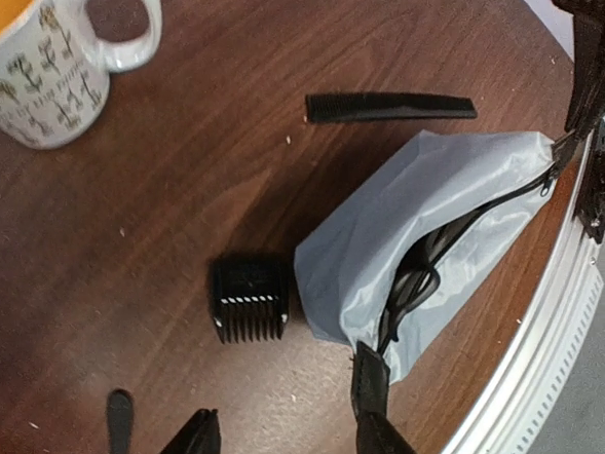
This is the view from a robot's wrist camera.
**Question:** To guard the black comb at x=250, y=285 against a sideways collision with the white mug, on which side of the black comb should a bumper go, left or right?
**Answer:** Left.

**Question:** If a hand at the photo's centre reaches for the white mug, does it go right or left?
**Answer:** Left.

